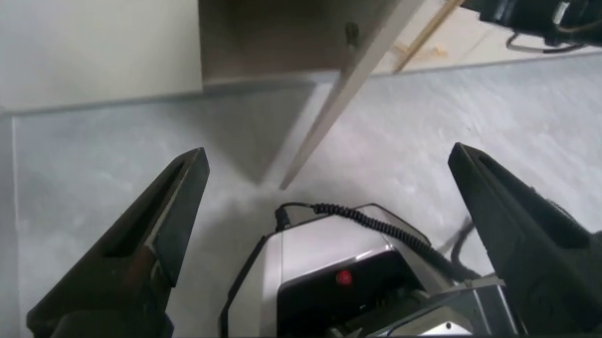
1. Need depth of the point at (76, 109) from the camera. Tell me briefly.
About 0.771m.
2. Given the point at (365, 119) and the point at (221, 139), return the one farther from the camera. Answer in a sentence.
The point at (365, 119), it's more distant.
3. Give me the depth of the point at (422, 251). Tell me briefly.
0.632m or so.
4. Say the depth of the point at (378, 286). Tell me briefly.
Somewhere near 0.592m.
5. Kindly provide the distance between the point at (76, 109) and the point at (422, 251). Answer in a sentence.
They're about 0.832m apart.
